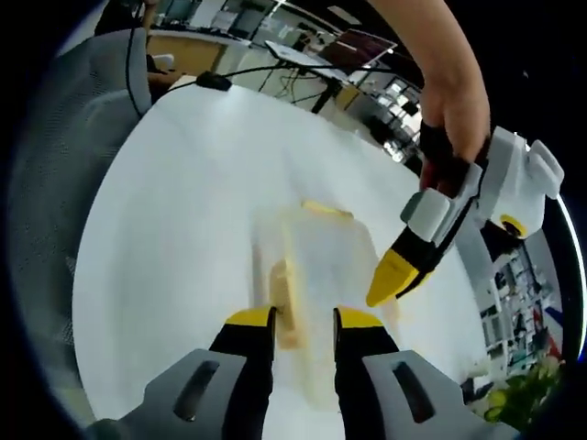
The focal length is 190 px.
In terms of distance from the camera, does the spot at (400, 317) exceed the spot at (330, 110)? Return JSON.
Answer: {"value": false}
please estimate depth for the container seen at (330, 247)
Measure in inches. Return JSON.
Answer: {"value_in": 10.4}
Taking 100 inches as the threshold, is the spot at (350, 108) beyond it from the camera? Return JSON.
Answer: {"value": true}
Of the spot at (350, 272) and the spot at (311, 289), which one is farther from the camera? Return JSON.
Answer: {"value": "spot at (350, 272)"}
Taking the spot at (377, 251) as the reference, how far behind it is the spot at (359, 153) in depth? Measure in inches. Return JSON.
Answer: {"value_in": 9.8}
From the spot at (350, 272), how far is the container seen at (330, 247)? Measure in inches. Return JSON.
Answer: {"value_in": 1.8}
